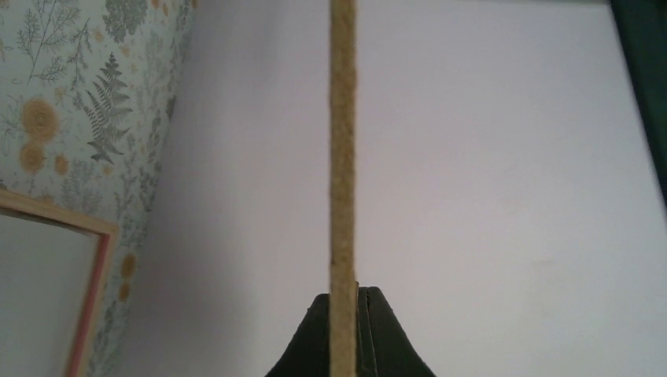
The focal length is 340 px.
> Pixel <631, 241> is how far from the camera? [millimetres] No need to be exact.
Roughly 625 mm
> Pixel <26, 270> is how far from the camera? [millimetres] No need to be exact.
Roughly 355 mm
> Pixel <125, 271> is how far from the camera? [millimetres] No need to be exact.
Roughly 533 mm
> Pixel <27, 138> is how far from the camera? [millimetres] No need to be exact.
Roughly 349 mm
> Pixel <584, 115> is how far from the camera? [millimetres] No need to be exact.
Roughly 701 mm
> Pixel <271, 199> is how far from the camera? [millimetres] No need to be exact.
Roughly 611 mm
